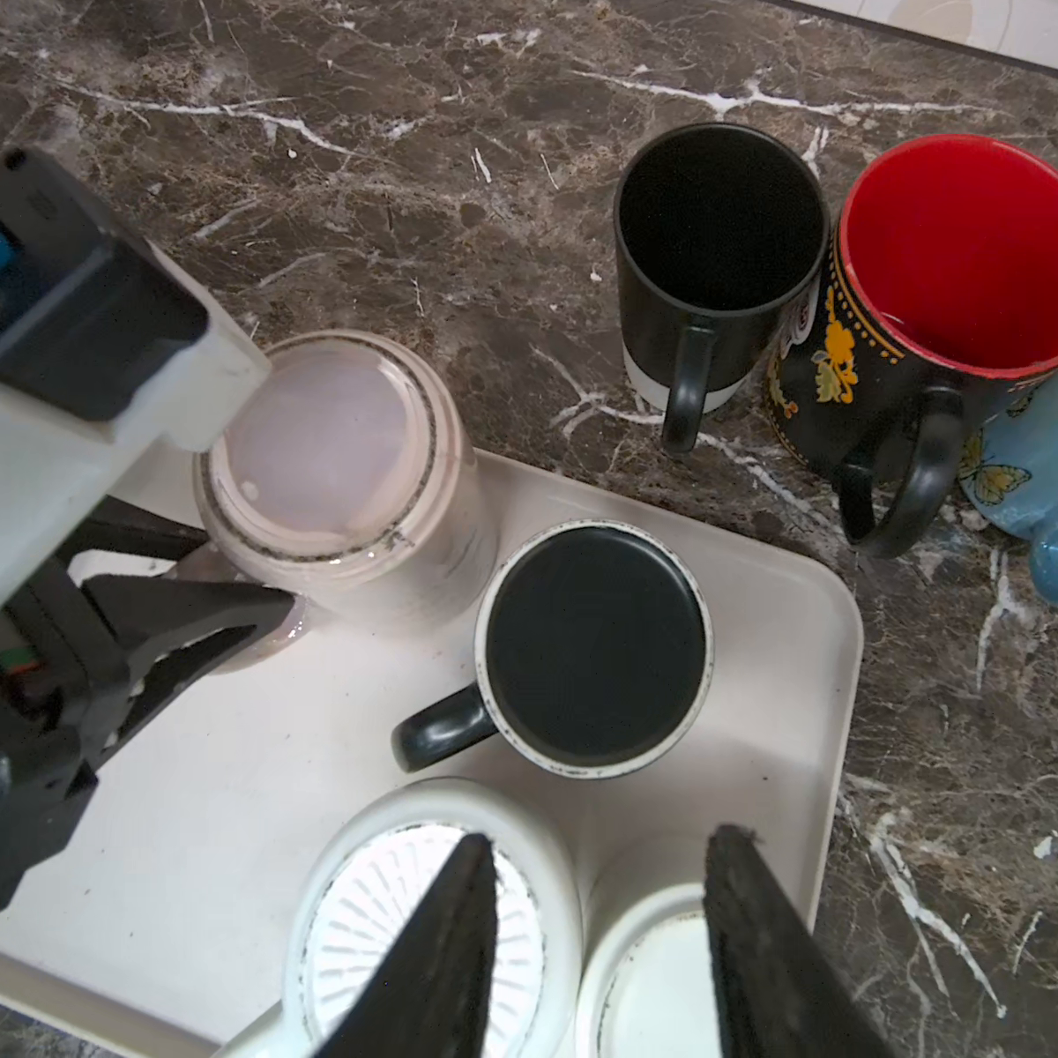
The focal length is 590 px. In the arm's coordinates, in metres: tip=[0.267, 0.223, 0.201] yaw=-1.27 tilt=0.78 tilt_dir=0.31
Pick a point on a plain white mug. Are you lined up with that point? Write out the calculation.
Plain white mug: pixel (654, 961)
Where the gripper would land if it went straight down: (600, 776)
Error right in the image ~ 0.017 m
Error up in the image ~ -0.045 m
Image right, in the arm's axes = (cos(yaw), sin(yaw)) = (cos(-1.27), sin(-1.27)) = (0.296, -0.955)
Image up, in the arm's axes = (-sin(yaw), cos(yaw)) = (0.955, 0.296)
Move = error right * image right + error up * image up = 0.017 * (0.296, -0.955) + (-0.045) * (0.955, 0.296) = (-0.038, -0.030) m
New position = tip + move = (0.267, 0.223) + (-0.038, -0.030) = (0.229, 0.193) m
Distance to move = sqrt((-0.038)**2 + (-0.030)**2) = 0.048 m
Lined up (within 0.02 m)? 0.048 >= 0.02, so no
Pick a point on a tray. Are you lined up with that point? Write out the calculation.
Tray: pixel (271, 778)
Where the gripper would land if it went straight down: (600, 776)
Error right in the image ~ -0.150 m
Error up in the image ~ -0.001 m
Image right, in the arm's axes = (cos(yaw), sin(yaw)) = (cos(-1.27), sin(-1.27)) = (0.296, -0.955)
Image up, in the arm's axes = (-sin(yaw), cos(yaw)) = (0.955, 0.296)
Move = error right * image right + error up * image up = -0.150 * (0.296, -0.955) + (-0.001) * (0.955, 0.296) = (-0.045, 0.143) m
New position = tip + move = (0.267, 0.223) + (-0.045, 0.143) = (0.222, 0.366) m
Distance to move = sqrt((-0.045)**2 + 0.143**2) = 0.150 m
Lined up (within 0.02 m)? 0.150 >= 0.02, so no
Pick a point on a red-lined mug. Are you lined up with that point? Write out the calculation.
Red-lined mug: pixel (966, 248)
Where the gripper would land if it went straight down: (600, 776)
Error right in the image ~ 0.172 m
Error up in the image ~ 0.217 m
Image right, in the arm's axes = (cos(yaw), sin(yaw)) = (cos(-1.27), sin(-1.27)) = (0.296, -0.955)
Image up, in the arm's axes = (-sin(yaw), cos(yaw)) = (0.955, 0.296)
Move = error right * image right + error up * image up = 0.172 * (0.296, -0.955) + 0.217 * (0.955, 0.296) = (0.258, -0.100) m
New position = tip + move = (0.267, 0.223) + (0.258, -0.100) = (0.525, 0.123) m
Distance to move = sqrt(0.258**2 + (-0.100)**2) = 0.277 m
Lined up (within 0.02 m)? 0.277 >= 0.02, so no
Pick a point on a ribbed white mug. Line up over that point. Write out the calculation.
Ribbed white mug: pixel (351, 907)
Where the gripper would land if it went straight down: (600, 776)
Error right in the image ~ -0.075 m
Error up in the image ~ -0.029 m
Image right, in the arm's axes = (cos(yaw), sin(yaw)) = (cos(-1.27), sin(-1.27)) = (0.296, -0.955)
Image up, in the arm's axes = (-sin(yaw), cos(yaw)) = (0.955, 0.296)
Move = error right * image right + error up * image up = -0.075 * (0.296, -0.955) + (-0.029) * (0.955, 0.296) = (-0.050, 0.063) m
New position = tip + move = (0.267, 0.223) + (-0.050, 0.063) = (0.217, 0.286) m
Distance to move = sqrt((-0.050)**2 + 0.063**2) = 0.080 m
Lined up to begin with (within 0.02 m)? 0.080 >= 0.02, so no
